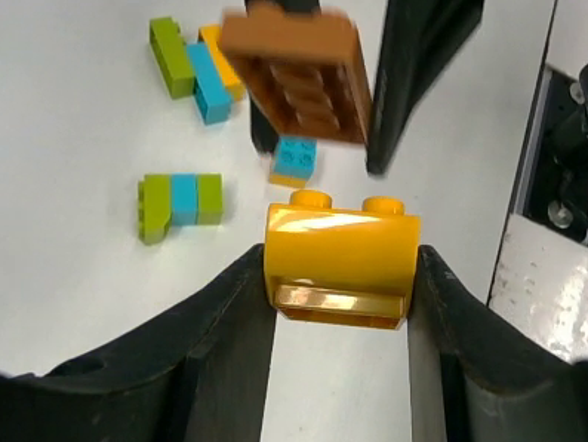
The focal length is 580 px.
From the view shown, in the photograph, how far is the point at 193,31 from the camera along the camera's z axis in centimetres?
54.3

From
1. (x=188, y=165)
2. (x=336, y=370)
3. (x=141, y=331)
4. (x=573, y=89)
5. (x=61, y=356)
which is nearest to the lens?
(x=141, y=331)

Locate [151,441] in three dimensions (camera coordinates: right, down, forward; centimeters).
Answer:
(-1.5, 2.3, 6.4)

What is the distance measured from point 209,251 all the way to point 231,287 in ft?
1.19

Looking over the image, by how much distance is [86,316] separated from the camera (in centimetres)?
43.7

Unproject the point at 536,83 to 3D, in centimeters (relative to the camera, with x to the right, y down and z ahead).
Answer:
(27.2, -15.3, 61.7)

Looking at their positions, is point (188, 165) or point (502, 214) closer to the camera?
point (188, 165)

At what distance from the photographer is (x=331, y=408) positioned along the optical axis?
449mm

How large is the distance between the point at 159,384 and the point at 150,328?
0.098ft

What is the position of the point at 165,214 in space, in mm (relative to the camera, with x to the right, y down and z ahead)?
(-94, -5, 443)

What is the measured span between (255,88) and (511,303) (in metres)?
0.43

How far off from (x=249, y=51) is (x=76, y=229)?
1.196 ft

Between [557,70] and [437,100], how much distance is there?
168 millimetres

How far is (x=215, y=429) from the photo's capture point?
8.8 centimetres

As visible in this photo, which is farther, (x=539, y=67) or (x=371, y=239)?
(x=539, y=67)

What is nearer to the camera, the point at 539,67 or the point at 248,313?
the point at 248,313

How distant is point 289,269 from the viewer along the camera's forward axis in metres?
0.12

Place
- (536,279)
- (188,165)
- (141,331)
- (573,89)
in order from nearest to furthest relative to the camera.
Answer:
(141,331), (188,165), (536,279), (573,89)

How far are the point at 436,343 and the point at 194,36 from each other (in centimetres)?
50.6

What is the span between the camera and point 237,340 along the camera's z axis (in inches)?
4.05

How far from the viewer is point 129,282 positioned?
452 mm

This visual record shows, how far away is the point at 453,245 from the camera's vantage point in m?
0.52

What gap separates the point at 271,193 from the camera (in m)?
0.50
